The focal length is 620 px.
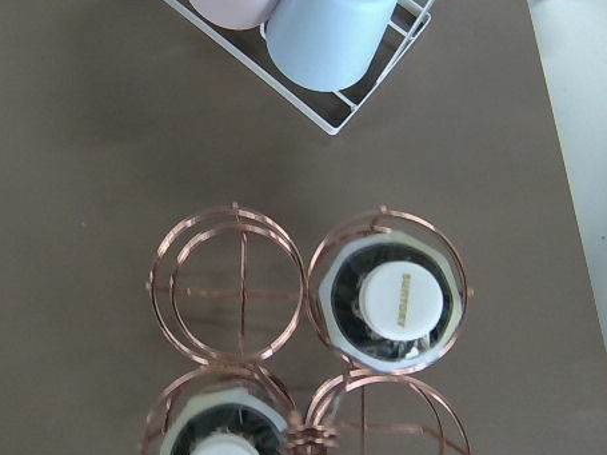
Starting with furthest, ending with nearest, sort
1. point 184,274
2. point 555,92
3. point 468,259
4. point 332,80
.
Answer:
point 555,92 → point 468,259 → point 184,274 → point 332,80

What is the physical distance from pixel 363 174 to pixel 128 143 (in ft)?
0.628

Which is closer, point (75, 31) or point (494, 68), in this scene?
point (75, 31)

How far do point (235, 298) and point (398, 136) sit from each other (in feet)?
0.618

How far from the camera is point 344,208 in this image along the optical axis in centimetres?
50.4

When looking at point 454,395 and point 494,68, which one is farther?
point 494,68

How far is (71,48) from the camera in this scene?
494mm

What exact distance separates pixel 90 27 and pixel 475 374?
1.368ft

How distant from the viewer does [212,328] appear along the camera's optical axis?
1.558ft

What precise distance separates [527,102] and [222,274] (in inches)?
11.61

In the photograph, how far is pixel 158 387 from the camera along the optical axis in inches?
18.21

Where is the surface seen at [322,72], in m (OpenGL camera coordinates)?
(0.011, 0.096, -0.388)

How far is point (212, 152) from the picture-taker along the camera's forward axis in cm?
49.7

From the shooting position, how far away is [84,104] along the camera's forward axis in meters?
0.488

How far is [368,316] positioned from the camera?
311mm

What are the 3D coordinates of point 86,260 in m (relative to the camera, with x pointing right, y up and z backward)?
(-0.168, -0.026, -0.469)

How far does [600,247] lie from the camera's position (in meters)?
0.622

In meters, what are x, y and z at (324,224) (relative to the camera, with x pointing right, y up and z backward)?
(0.017, 0.002, -0.500)

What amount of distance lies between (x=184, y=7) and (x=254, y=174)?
0.491 ft

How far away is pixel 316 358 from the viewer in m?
0.483

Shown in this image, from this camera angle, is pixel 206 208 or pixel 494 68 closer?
pixel 206 208

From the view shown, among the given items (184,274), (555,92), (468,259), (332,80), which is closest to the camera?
(332,80)

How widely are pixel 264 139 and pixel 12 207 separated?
0.206m
